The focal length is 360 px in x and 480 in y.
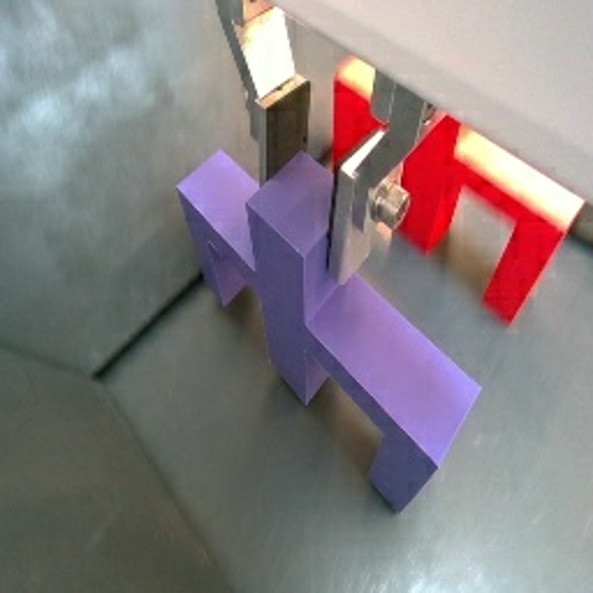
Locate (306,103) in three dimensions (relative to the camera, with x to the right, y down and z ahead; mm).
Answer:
(7, -61, 149)

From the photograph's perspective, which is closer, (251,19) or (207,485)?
(251,19)

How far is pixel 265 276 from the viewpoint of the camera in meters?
0.169

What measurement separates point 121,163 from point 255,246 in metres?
0.126

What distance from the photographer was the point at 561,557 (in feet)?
0.560

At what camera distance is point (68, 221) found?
0.217 meters

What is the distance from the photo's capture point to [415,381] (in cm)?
15.1

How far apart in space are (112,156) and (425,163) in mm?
196

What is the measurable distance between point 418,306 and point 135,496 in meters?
0.184

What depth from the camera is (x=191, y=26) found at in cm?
25.0

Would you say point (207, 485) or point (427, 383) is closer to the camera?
point (427, 383)

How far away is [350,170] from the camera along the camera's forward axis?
0.116 meters

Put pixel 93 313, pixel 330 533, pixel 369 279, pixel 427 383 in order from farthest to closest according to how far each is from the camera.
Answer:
pixel 369 279
pixel 93 313
pixel 330 533
pixel 427 383

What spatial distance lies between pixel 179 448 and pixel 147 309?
73 millimetres

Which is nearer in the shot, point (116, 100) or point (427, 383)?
point (427, 383)

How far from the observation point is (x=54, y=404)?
187 millimetres

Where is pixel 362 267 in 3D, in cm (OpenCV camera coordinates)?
(5.1, -1.7, 25.6)

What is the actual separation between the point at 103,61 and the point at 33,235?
9.2 cm

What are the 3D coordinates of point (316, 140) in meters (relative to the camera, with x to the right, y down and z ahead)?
(0.022, -0.098, 0.299)

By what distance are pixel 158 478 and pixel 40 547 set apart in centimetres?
6.0

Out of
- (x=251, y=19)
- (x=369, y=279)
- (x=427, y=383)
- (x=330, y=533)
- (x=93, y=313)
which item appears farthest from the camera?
(x=369, y=279)

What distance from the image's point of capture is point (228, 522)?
0.614 ft

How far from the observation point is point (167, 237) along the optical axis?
0.243 meters
